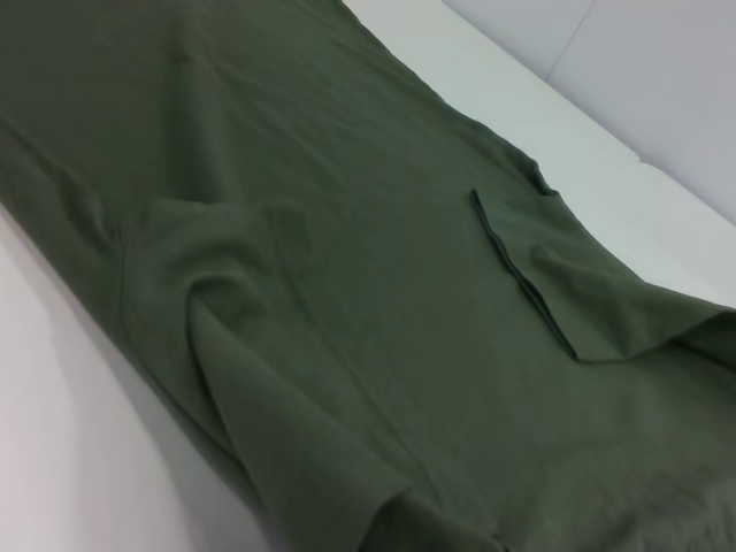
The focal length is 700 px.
What's the camera depth reading for the shirt seen at (346, 289)? Reply in plain English. Answer: Roughly 36.7 cm.
Please tell me the depth of pixel (359, 384) as seen from the camera. Reply in plain English. Answer: Around 31.1 cm.
How far is pixel (660, 376) located from the shirt seen at (346, 289)? Reply in plain English. Answer: Somewhere around 22.0 cm.
Could you check if pixel (315, 473) is closer to the camera than 55 cm? Answer: yes
Checking: how far is pixel (201, 475) from my camera right now? Reply in plain English. Answer: Approximately 24.3 cm.
